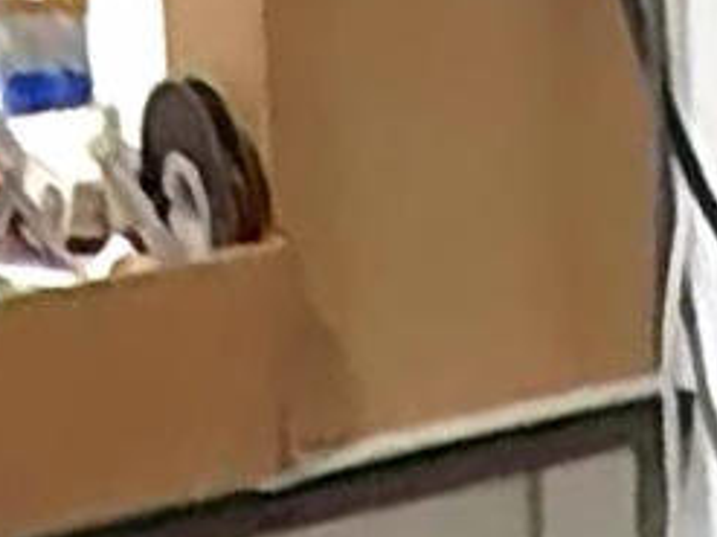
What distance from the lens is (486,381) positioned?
1.135m

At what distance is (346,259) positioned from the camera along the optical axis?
1.168 meters

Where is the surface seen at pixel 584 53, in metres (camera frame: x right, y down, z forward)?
(0.094, -0.089, 0.956)

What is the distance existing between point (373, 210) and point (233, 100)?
0.195 m

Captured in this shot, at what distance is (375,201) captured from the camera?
1.134 metres

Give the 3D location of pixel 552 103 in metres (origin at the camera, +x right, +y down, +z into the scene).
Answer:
(0.084, -0.072, 0.996)

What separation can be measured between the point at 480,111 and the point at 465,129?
1.8 cm

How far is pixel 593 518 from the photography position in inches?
41.33

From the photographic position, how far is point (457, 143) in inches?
41.95

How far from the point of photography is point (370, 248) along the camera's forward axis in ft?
3.786

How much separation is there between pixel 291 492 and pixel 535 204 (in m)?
0.178

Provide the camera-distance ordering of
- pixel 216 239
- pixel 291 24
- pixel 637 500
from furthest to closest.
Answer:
pixel 291 24
pixel 637 500
pixel 216 239

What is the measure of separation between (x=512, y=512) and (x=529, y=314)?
9.9 centimetres

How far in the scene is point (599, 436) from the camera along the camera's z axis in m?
1.013

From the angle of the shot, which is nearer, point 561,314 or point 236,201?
point 236,201

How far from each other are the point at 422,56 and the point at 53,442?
249 mm

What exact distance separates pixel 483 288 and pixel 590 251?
8.7 cm

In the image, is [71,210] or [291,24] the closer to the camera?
[71,210]

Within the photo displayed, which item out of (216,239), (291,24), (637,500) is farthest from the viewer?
(291,24)

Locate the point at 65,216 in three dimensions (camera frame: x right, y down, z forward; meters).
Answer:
(-0.128, -0.023, 1.004)

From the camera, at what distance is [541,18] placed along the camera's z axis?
971 millimetres

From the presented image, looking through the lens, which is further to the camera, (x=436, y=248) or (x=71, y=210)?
(x=436, y=248)

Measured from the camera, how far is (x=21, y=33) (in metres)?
1.137
